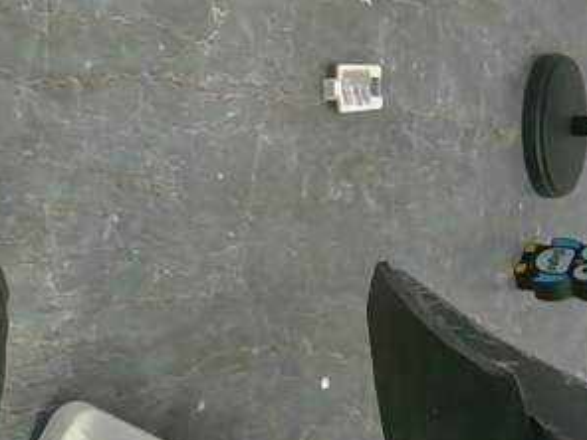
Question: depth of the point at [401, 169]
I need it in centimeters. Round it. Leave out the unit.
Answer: 50

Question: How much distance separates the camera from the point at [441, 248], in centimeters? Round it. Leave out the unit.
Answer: 55

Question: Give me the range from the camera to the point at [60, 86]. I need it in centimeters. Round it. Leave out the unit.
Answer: 29

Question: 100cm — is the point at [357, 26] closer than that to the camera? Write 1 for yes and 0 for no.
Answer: 1

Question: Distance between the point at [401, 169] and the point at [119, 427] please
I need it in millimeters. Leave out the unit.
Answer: 259

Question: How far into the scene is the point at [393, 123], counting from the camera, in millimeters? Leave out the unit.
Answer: 492

